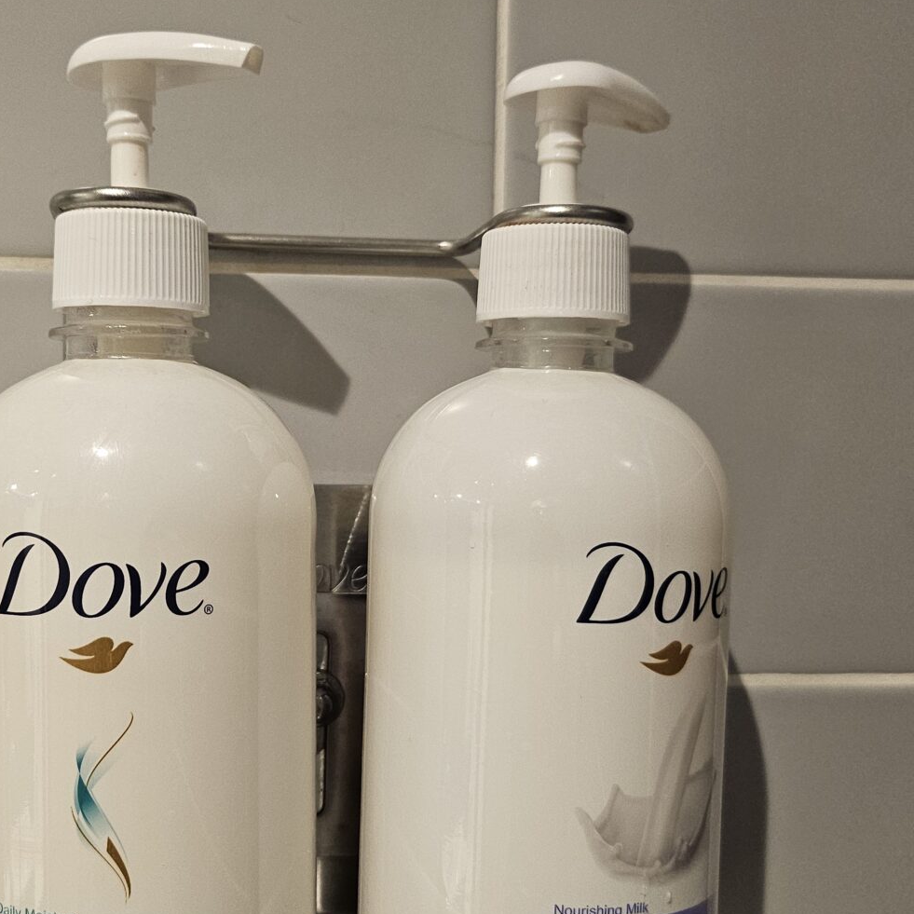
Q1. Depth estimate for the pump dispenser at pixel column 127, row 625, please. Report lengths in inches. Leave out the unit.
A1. 12.7

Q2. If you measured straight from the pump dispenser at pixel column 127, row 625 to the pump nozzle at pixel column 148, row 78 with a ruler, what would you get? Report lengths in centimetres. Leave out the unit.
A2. 12.1

